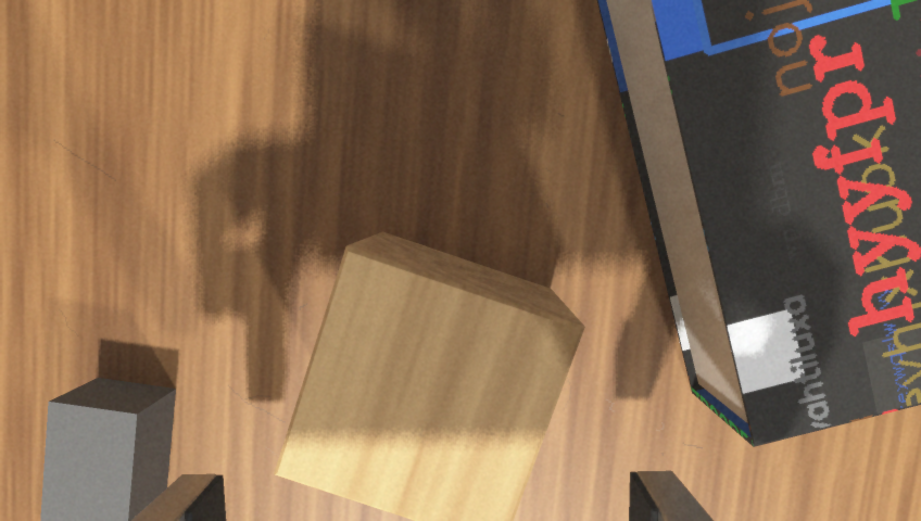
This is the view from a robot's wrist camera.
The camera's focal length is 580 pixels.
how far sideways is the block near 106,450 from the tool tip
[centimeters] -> 7.8 left
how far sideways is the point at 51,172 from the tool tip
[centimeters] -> 10.0 left
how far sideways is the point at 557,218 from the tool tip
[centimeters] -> 3.3 right
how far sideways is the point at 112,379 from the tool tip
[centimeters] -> 8.8 left
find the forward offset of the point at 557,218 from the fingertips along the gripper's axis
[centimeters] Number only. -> 3.2
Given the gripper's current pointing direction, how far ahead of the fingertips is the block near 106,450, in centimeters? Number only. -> 1.3
